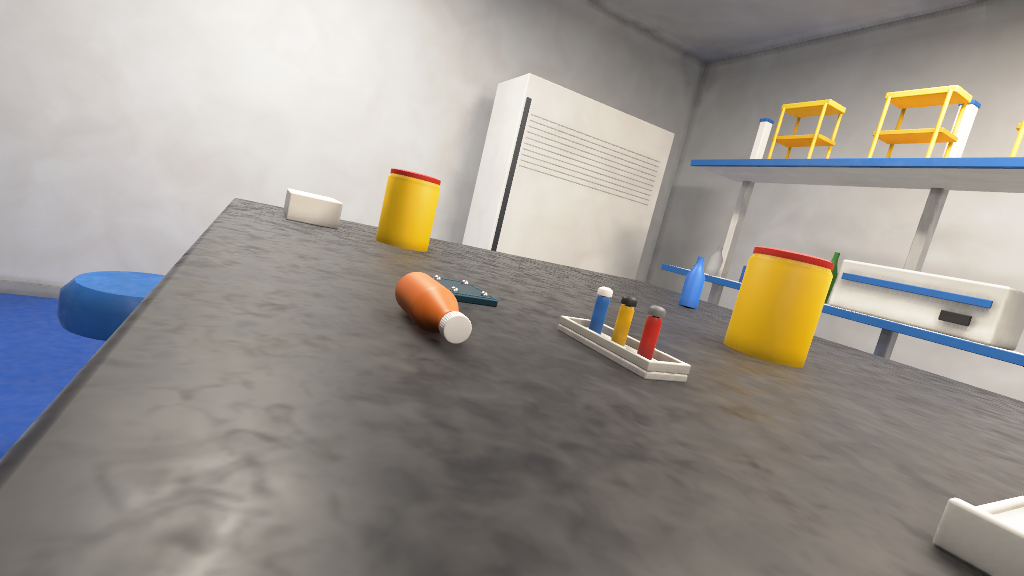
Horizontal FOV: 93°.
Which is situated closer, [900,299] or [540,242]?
[900,299]

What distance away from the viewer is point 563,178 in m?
3.47

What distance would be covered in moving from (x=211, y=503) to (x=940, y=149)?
13.125ft

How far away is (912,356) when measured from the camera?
2939mm

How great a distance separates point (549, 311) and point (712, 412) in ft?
1.54

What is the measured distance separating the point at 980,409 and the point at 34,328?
3717 millimetres

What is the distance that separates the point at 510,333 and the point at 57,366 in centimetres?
247.1

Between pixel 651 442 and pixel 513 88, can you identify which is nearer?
pixel 651 442

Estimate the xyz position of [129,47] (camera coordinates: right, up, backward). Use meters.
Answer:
(-2.229, 1.402, -2.834)

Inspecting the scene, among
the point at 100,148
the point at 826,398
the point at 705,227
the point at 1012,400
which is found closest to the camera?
the point at 826,398

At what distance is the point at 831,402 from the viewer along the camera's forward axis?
2.548 feet

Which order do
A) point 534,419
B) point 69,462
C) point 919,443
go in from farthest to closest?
point 919,443, point 534,419, point 69,462

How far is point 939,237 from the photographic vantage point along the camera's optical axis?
2.91 m

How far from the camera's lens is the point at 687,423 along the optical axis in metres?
0.50

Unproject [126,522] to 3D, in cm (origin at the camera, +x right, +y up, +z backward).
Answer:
(-16.1, -9.8, -20.3)

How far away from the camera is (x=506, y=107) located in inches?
134.46

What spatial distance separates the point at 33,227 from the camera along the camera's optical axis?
9.269 ft

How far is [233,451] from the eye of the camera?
10.60 inches

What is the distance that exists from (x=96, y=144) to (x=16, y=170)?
0.41m

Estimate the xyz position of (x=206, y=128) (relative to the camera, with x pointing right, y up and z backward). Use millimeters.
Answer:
(-1937, 1011, -3082)

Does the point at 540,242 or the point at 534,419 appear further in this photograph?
the point at 540,242

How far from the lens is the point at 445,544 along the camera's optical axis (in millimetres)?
236

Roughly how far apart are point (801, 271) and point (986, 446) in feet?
1.34
